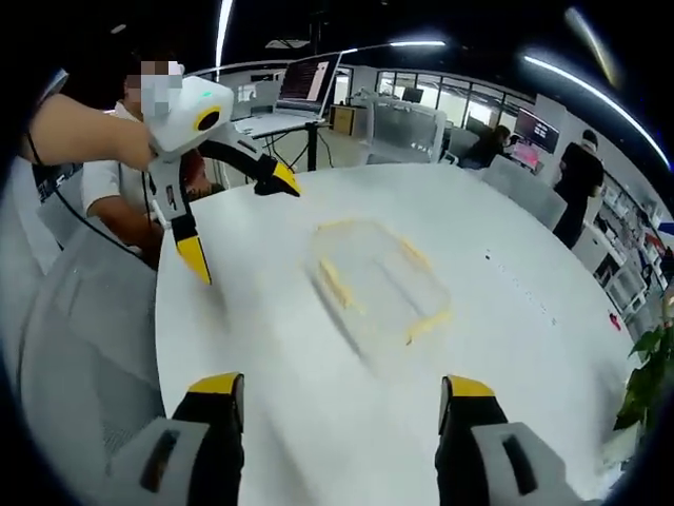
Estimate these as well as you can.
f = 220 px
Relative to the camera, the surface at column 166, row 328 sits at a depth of 23.2 cm.
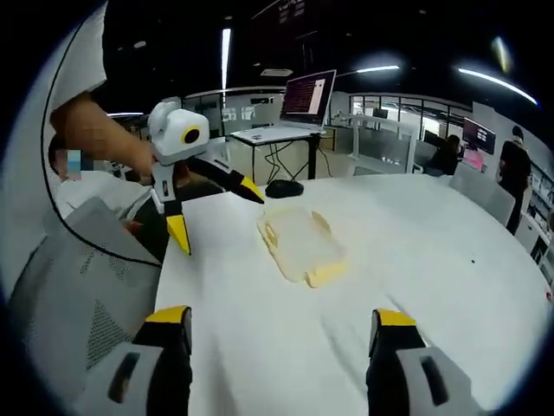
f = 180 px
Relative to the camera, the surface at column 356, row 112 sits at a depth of 420.6 cm.
